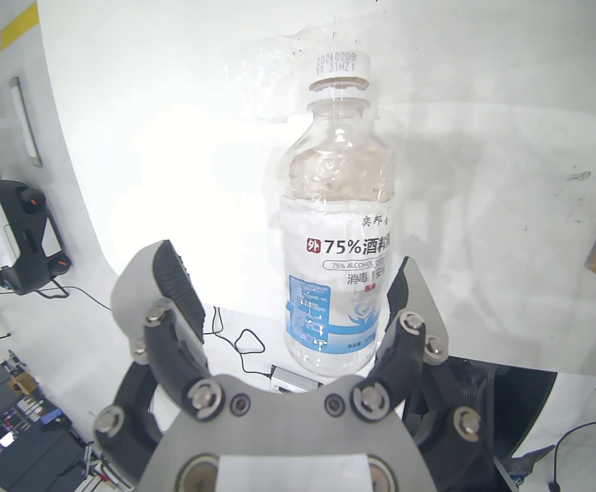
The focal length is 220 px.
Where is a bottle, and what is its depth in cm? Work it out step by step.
Pixel: (338, 183)
Edge pixels: (280, 212), (389, 213)
Size in pixels = sqrt((389 - 280)^2 + (213 - 212)^2) = 109 px
Real size: about 5.2 cm
Distance = focal length * real size / size in pixels = 220 * 5.2 / 109 = 10.5 cm
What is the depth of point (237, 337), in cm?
116.4
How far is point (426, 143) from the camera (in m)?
0.129
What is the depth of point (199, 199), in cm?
19.6
